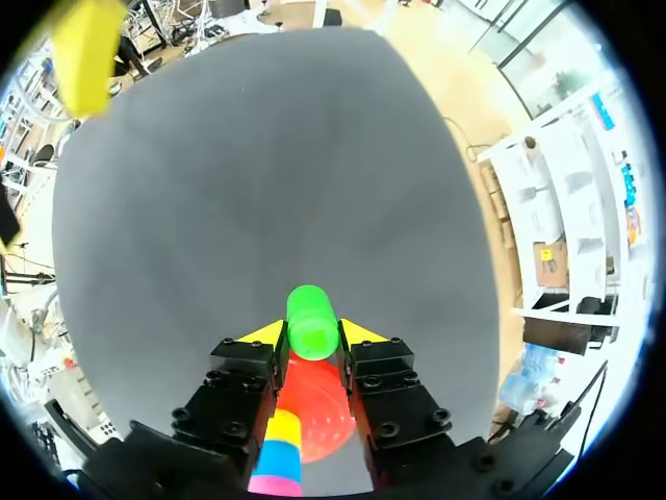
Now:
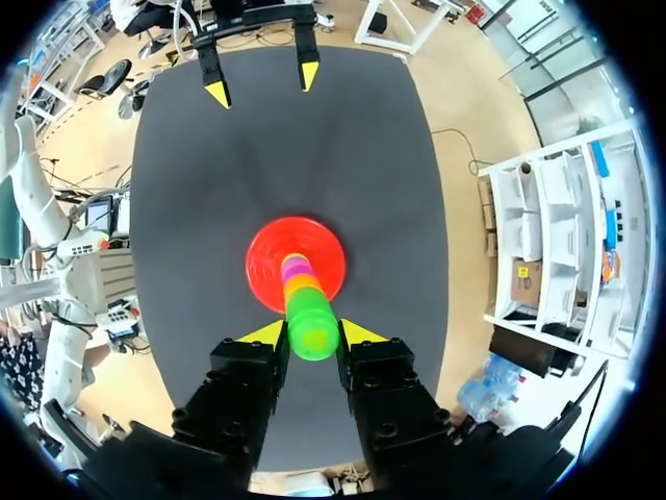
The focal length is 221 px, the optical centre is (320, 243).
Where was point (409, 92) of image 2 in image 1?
[399, 71]
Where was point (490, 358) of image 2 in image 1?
[525, 349]
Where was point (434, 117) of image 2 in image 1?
hidden
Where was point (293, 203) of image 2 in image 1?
[246, 324]
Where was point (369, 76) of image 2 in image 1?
[332, 58]
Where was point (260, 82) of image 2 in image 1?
[162, 115]
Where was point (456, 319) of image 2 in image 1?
hidden
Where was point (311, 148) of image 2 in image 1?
[252, 211]
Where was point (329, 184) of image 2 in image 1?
[300, 276]
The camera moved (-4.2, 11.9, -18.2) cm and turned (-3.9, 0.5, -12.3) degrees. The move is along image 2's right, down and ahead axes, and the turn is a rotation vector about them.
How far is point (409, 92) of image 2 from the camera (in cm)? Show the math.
In image 1: (399, 71)
Lens distortion: too large to triangulate
Estimated depth ≈ 41.2 cm
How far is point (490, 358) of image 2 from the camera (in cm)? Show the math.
In image 1: (525, 349)
Lens distortion: too large to triangulate
Estimated depth ≈ 129.5 cm
